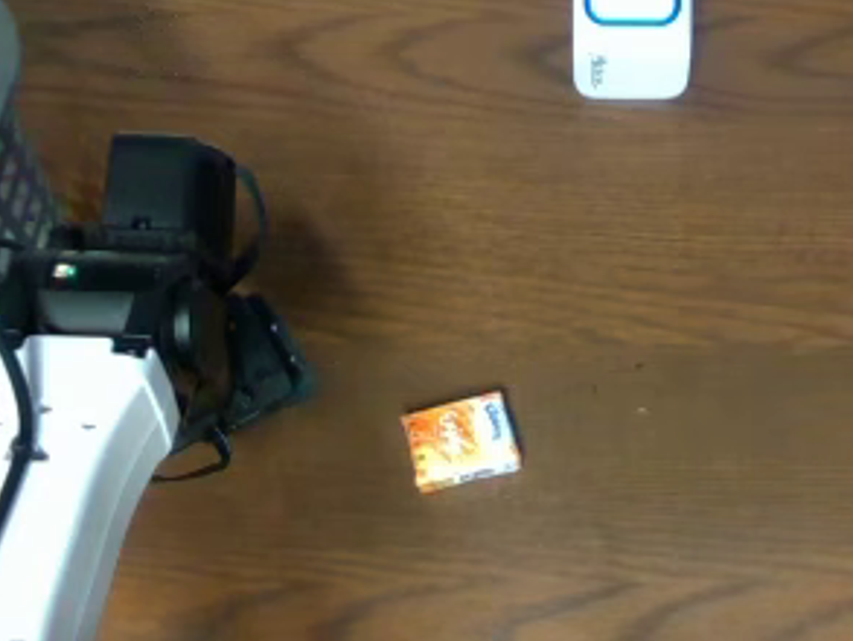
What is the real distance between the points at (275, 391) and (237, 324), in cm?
4.3
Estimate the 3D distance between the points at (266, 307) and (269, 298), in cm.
0.5
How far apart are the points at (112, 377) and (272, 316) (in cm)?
25.1
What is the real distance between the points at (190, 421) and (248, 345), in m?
0.070
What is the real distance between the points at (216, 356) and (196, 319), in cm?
3.4
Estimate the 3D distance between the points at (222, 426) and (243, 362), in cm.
3.7
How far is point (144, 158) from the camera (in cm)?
61.4
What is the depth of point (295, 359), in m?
0.756
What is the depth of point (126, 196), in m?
0.612
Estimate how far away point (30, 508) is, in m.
0.476
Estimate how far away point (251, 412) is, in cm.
72.8
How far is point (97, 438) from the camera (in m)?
0.502
